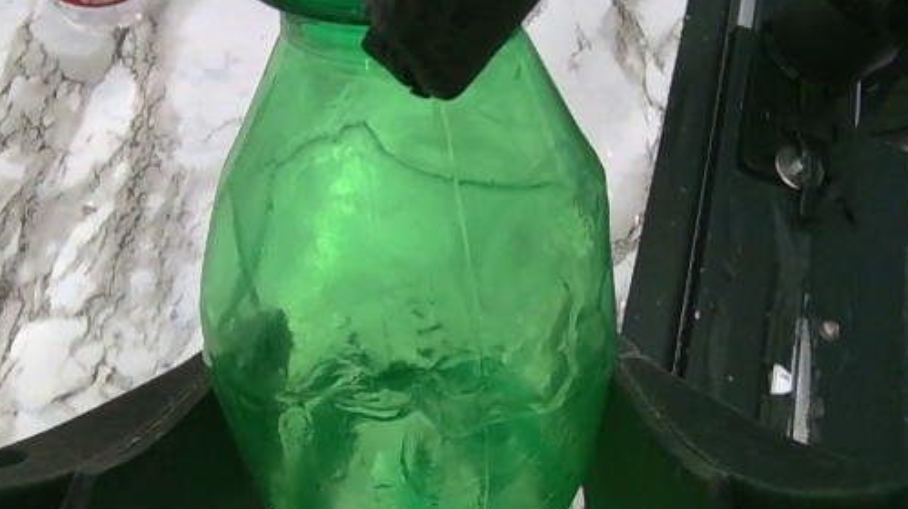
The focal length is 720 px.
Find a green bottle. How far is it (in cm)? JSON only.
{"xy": [410, 293], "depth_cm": 8.4}
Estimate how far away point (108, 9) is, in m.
0.371
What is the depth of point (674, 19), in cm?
45.9
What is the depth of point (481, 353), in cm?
8.8
